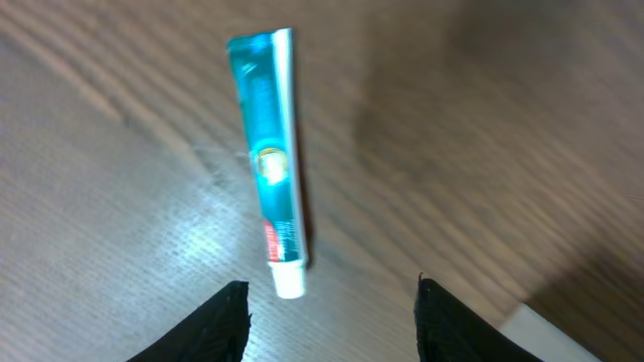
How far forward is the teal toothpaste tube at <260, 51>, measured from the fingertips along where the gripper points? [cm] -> ~11.1 centimetres
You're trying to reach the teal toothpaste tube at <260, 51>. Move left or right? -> Left
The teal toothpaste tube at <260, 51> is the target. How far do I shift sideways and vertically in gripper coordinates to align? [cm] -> Left 3.3 centimetres, up 5.8 centimetres
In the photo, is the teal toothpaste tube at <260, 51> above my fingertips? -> Yes
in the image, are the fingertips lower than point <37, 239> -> Yes
